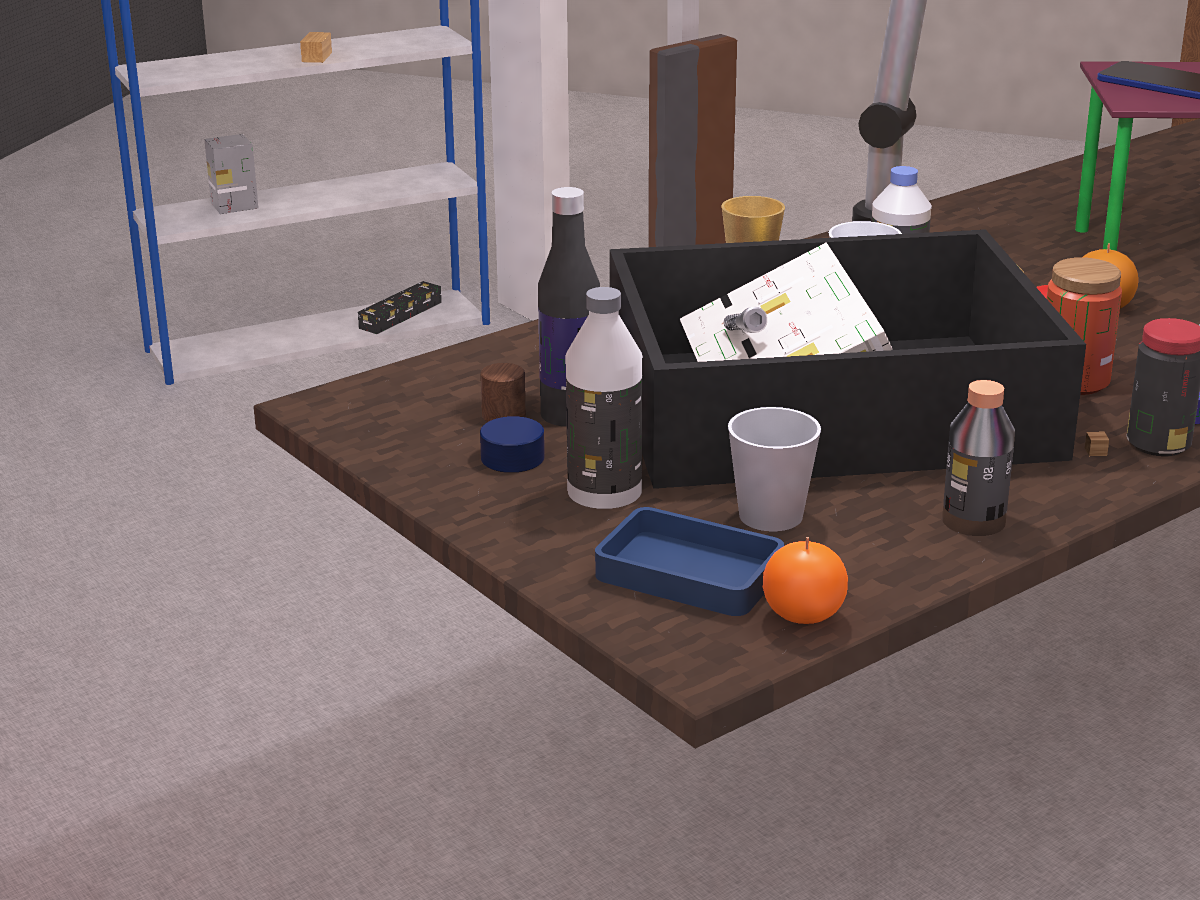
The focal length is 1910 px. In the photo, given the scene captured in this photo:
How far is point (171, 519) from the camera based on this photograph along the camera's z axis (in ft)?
10.299

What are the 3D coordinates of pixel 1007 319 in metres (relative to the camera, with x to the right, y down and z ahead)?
(0.411, -0.132, 1.925)

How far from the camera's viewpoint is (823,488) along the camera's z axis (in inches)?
69.14

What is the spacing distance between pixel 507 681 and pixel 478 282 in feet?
4.939

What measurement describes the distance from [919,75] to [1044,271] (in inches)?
111.71

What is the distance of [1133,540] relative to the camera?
3.059 m

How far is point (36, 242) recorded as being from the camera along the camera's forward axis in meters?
4.275

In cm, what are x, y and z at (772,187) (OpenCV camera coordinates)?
(41.3, -62.8, 457.3)

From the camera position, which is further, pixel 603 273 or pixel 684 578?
pixel 603 273

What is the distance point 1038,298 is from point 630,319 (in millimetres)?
395

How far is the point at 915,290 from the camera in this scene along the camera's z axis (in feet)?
6.630

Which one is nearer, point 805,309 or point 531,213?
point 805,309

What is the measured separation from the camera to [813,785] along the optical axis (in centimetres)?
249.4

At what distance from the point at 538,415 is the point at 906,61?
0.673 meters

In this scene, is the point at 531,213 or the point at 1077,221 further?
the point at 531,213

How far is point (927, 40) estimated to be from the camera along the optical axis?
489.6 centimetres

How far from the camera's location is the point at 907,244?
6.547 feet
